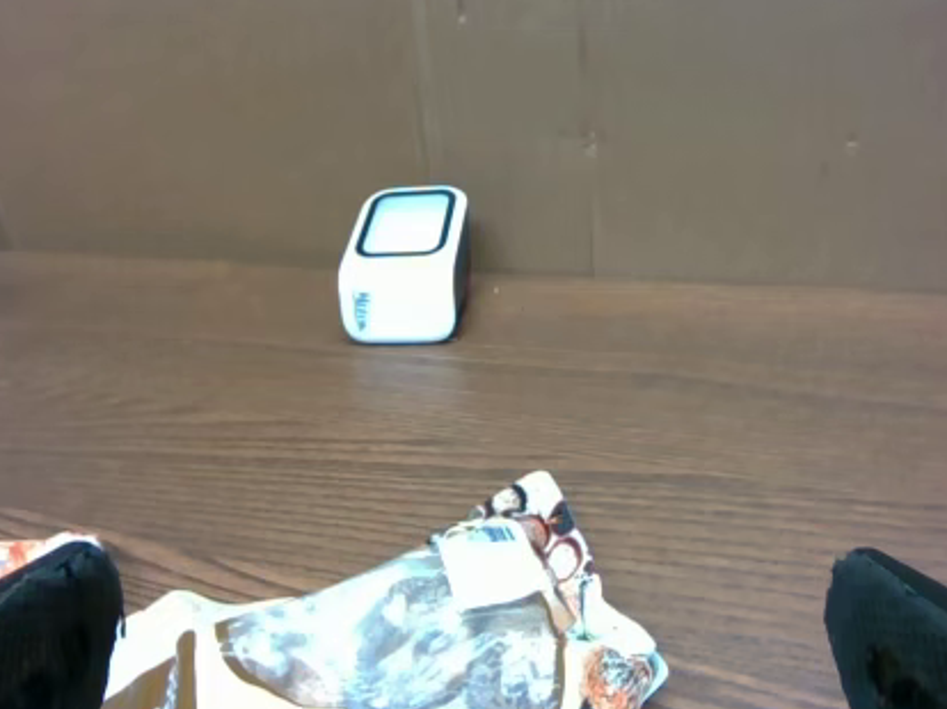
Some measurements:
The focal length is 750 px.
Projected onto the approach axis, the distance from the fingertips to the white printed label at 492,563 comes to 0.17 meters.
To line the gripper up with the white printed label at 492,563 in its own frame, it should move 0.01 meters to the right and 0.15 meters down.
